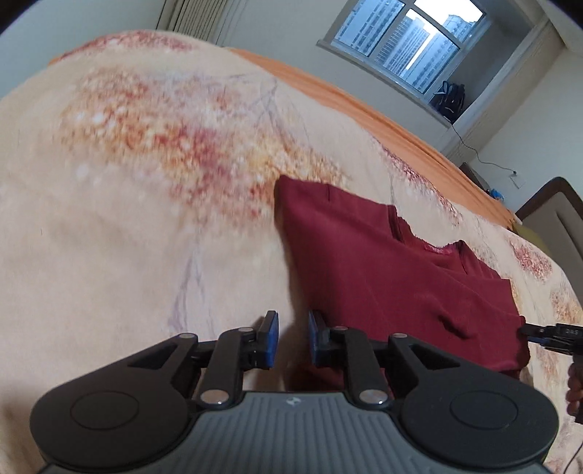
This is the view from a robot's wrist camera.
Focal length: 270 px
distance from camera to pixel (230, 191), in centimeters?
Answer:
19.3 centimeters or so.
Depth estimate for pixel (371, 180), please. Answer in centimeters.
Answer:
32.6 centimeters or so.
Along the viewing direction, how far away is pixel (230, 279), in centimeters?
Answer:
Roughly 16.6 centimeters from the viewpoint.
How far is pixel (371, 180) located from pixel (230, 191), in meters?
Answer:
Estimated: 0.202 meters.
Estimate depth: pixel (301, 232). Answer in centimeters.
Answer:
Approximately 19.4 centimeters.
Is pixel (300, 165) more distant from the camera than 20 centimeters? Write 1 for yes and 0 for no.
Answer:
1
